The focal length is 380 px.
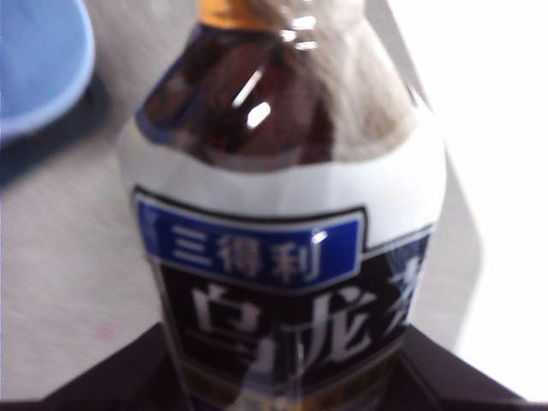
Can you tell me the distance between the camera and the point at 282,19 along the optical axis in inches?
9.02

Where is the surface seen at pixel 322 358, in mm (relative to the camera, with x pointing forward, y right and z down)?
(55, 6, 22)

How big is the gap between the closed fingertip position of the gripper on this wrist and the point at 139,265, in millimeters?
175

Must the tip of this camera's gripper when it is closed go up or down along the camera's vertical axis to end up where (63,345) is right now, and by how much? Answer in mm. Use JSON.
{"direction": "down", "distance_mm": 55}

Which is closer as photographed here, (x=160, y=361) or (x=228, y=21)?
(x=160, y=361)

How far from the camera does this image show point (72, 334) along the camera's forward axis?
237 mm

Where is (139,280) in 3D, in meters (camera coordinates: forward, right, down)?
(0.266, -0.097, 0.052)

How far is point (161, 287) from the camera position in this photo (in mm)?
61

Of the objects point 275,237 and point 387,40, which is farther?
point 387,40

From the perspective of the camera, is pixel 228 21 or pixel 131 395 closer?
pixel 131 395

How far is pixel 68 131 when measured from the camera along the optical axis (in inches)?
9.38

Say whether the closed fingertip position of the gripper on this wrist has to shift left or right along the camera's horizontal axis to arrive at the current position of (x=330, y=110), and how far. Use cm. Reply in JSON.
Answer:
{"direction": "right", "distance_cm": 2.4}

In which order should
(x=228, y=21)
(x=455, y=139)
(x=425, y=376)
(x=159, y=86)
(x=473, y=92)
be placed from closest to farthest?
(x=425, y=376) < (x=228, y=21) < (x=159, y=86) < (x=473, y=92) < (x=455, y=139)

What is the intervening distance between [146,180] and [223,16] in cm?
13.6

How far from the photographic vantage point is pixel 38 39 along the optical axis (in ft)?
0.54

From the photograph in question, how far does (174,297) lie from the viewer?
65mm

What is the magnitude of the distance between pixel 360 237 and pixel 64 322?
205 mm

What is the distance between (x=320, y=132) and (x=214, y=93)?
0.168 feet

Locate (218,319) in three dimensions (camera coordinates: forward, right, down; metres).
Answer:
(0.064, -0.010, 0.019)

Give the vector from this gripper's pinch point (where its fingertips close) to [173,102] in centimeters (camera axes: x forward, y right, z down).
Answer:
(2.6, -4.2, -6.9)

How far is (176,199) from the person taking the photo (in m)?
0.07

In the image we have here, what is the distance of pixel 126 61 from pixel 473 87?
473 millimetres

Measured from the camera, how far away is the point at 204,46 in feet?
0.56

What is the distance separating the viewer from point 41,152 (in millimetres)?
227

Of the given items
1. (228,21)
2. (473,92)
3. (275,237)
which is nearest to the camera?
(275,237)

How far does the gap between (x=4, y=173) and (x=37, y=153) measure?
0.02m

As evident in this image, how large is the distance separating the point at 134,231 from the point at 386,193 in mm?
170
